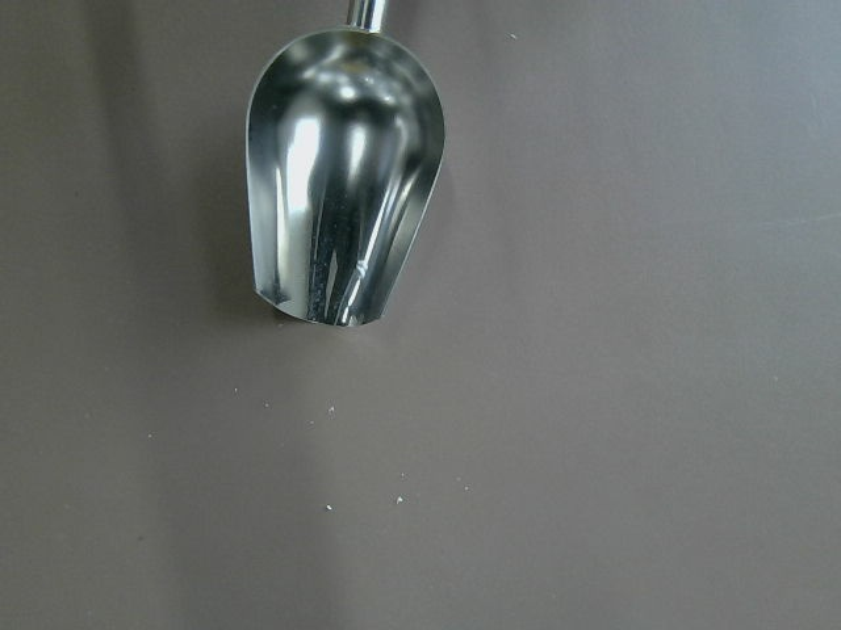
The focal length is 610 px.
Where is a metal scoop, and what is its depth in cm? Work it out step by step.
Position in the image: (346, 118)
Edges: (345, 28), (345, 324)
Size in pixels = 324 − 28 = 296 px
True size ≈ 14.3 cm
Depth = focal length × true size ÷ size in pixels = 610 × 14.3 ÷ 296 = 29.5 cm
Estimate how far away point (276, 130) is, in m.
0.297
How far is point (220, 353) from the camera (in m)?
0.334
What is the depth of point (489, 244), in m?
0.334
